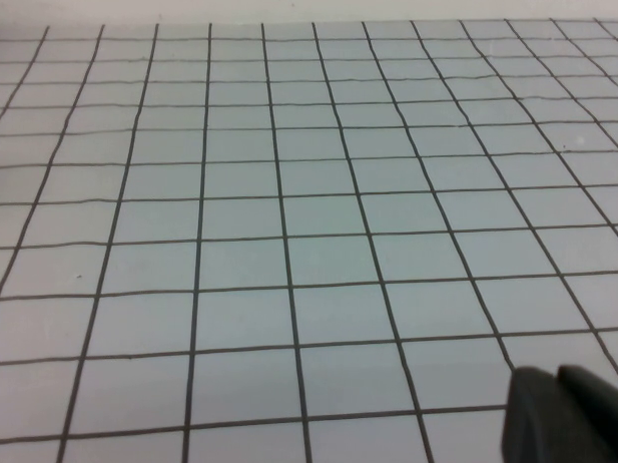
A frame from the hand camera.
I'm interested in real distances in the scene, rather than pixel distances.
The vector from point [37, 445] to point [92, 229] has a length of 126 millimeters.
The distance from the camera to point [344, 416] is 248 millimeters.
Of point [37, 445] and point [335, 328], the lower depth value goes to point [37, 445].
Along the camera's viewing axis, point [109, 396] is 248 millimeters out.
Comparing how far point [545, 414] and point [92, 229] are from the camera, the nearer is point [545, 414].
The camera sees point [430, 335] at a depth of 283 millimeters.
Point [335, 328] and point [430, 335] sit about 45 millimeters from each other.
The real-world distance between point [109, 396] and point [344, 416] is approximately 97 millimeters.
